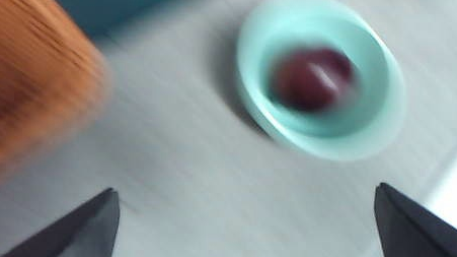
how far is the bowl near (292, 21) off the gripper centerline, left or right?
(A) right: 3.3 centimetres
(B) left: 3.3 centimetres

A

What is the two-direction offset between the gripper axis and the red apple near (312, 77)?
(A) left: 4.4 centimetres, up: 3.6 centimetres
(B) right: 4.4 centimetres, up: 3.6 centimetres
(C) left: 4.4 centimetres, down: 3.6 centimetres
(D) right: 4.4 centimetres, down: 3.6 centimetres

D

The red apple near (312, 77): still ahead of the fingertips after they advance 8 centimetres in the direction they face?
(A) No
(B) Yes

B

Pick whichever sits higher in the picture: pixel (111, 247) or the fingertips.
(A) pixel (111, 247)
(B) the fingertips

B

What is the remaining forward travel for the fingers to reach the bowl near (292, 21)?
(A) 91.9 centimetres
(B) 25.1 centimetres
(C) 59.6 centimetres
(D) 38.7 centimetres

B

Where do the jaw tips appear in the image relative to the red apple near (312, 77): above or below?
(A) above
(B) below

B

